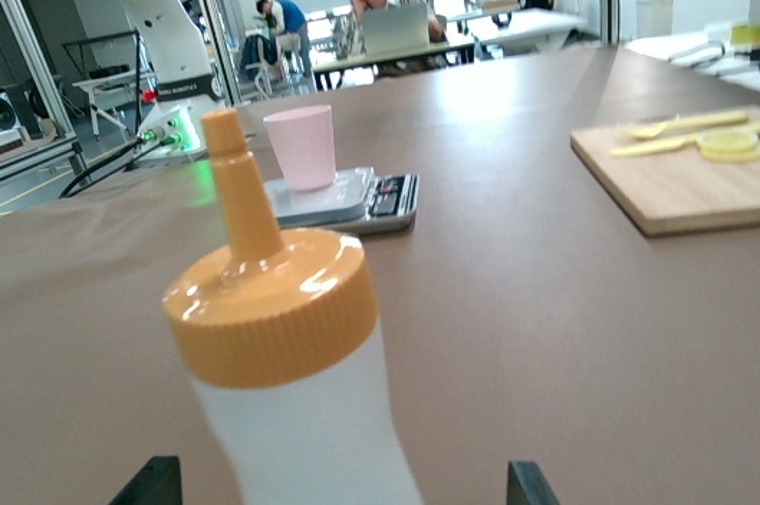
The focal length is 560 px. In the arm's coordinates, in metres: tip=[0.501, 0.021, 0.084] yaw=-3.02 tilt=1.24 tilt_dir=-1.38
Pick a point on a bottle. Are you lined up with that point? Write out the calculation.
Bottle: pixel (272, 317)
Where the gripper would land if lowered straight down: (348, 471)
Gap right in the picture ≈ -0.002 m
Gap up in the picture ≈ -0.019 m, ignoring height (the point only appears above the landing spot because of the viewpoint)
Picture right, in the arm's axes = (cos(yaw), sin(yaw)) = (cos(-3.02), sin(-3.02)) = (-0.993, -0.121)
Picture up, in the arm's axes = (-sin(yaw), cos(yaw)) = (0.121, -0.993)
Move = gap right × picture right + gap up × picture up = -0.002 × (-0.993, -0.121) + (-0.019) × (0.121, -0.993) = (0.000, 0.019) m
Goal = tip + move = (0.501, 0.021) + (0.000, 0.019) = (0.501, 0.040) m
Distance to move = √(0.000² + 0.019²) = 0.019 m
Lined up (within 0.02 m)? 0.019 < 0.02, so yes
